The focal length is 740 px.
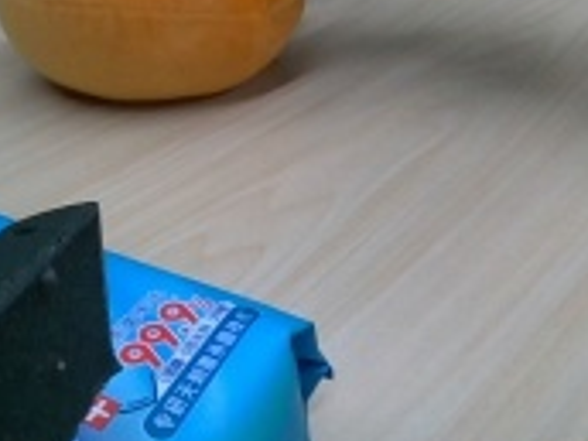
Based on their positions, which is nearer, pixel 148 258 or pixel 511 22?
pixel 148 258

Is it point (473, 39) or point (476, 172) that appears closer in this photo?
point (476, 172)

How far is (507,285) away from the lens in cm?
26.2

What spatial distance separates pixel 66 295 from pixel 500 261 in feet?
0.697

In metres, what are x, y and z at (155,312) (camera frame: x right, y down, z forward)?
(-0.029, 0.020, 0.161)

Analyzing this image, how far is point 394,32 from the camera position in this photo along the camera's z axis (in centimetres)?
42.1

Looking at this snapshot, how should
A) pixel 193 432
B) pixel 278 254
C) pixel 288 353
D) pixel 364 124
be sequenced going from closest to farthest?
pixel 193 432 < pixel 288 353 < pixel 278 254 < pixel 364 124

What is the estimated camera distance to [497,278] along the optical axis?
26.4 centimetres

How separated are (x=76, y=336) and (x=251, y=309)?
0.262ft

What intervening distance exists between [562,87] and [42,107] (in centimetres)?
25.8

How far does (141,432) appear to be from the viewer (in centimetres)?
13.6

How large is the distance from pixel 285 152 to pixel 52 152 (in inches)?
4.05

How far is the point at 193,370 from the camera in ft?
0.488

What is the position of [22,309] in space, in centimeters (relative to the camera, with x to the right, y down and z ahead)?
(-2.7, 0.9, 7.5)

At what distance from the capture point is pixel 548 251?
27.5cm

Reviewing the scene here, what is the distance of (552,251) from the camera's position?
27.5 cm

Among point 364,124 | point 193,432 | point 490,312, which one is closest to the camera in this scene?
point 193,432

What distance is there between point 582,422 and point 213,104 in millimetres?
224

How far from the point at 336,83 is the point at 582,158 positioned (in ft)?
0.416

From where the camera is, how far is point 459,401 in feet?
0.735

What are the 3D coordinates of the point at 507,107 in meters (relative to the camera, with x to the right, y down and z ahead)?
(0.104, -0.055, 0.355)

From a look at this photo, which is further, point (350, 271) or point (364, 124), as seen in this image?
point (364, 124)

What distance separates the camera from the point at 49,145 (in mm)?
338
